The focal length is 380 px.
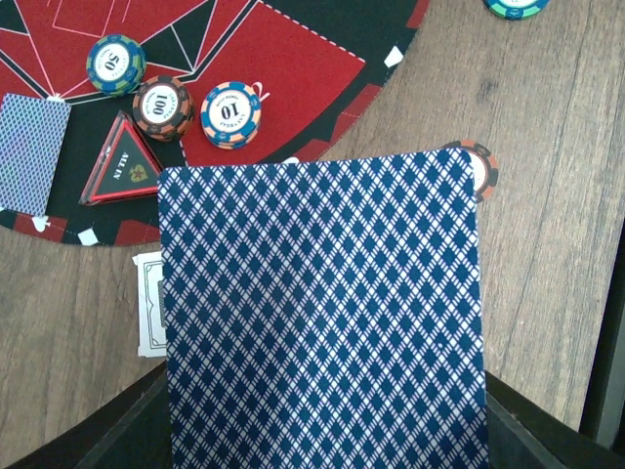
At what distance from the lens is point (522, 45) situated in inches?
9.01

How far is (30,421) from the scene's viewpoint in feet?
0.875

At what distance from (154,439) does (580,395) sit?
0.231 metres

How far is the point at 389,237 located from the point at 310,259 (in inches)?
0.59

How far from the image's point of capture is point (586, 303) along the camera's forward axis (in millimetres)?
213

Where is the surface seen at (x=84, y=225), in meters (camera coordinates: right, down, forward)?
(-0.164, -0.009, 0.269)

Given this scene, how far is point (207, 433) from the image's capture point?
0.234 feet

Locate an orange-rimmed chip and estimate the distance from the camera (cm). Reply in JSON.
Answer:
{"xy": [481, 168], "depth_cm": 22.6}

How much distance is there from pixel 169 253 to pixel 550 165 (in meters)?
0.226

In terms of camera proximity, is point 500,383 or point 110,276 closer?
point 500,383

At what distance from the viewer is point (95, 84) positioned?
0.852 ft

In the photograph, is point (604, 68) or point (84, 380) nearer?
point (604, 68)

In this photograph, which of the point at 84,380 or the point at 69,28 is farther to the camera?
the point at 69,28

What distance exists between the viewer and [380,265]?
2.76 inches

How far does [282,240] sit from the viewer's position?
7.2cm

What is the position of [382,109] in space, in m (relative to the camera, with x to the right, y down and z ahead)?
(0.041, -0.081, 0.240)

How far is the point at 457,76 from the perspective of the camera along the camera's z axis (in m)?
0.234
